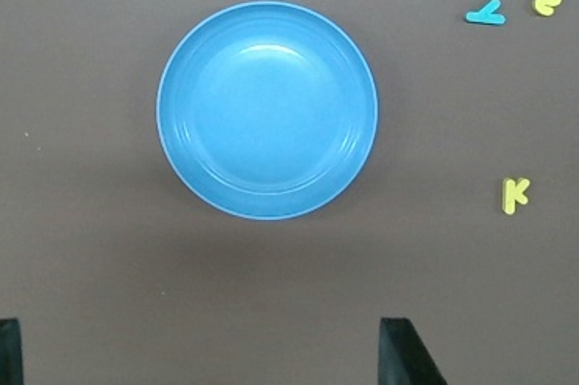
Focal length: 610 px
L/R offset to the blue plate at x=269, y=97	3.6 centimeters to the right.
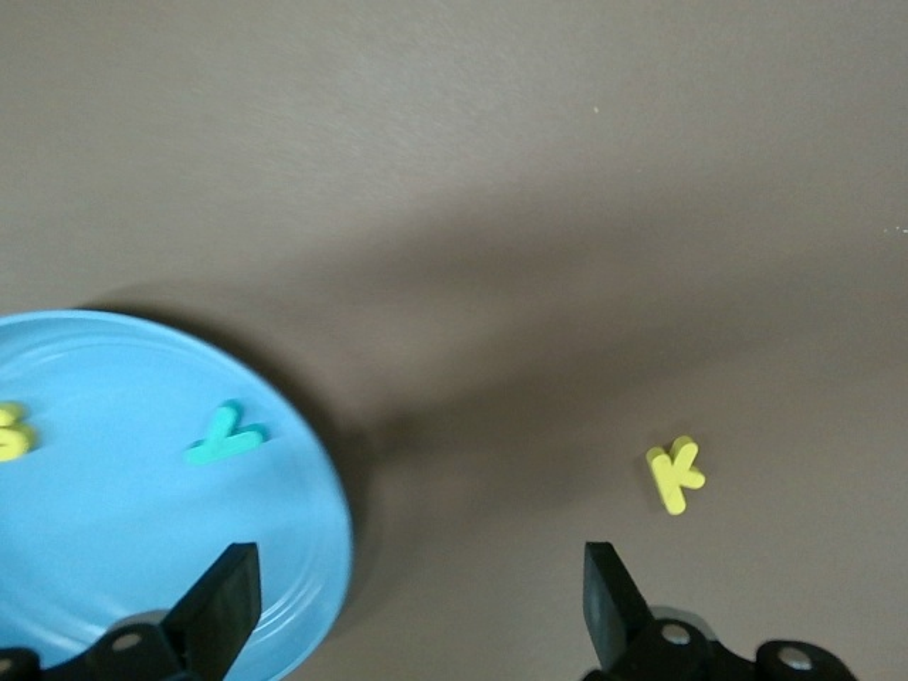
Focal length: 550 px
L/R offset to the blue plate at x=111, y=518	14.9 centimeters to the left.
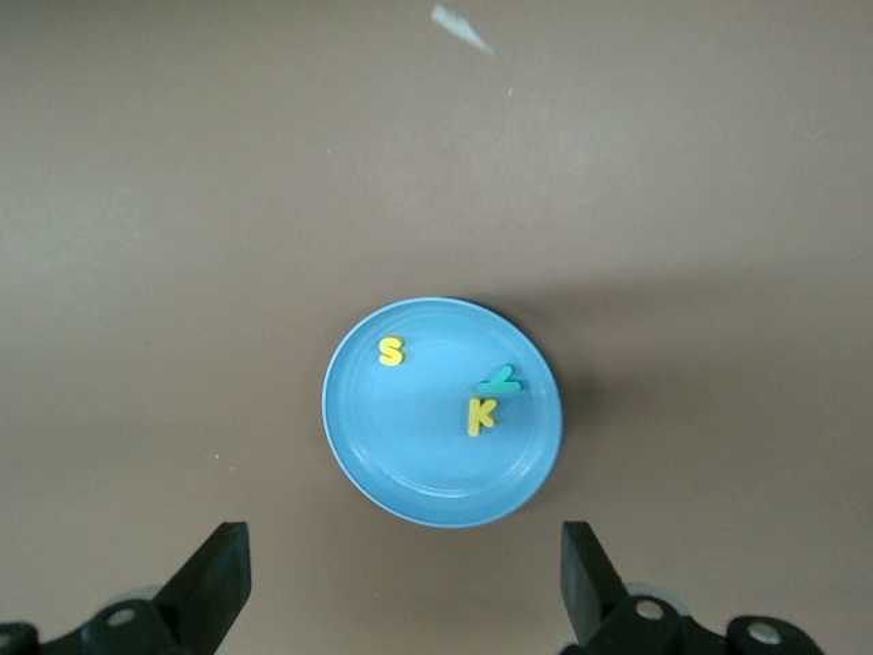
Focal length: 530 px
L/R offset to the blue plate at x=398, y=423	2.6 centimeters to the left.
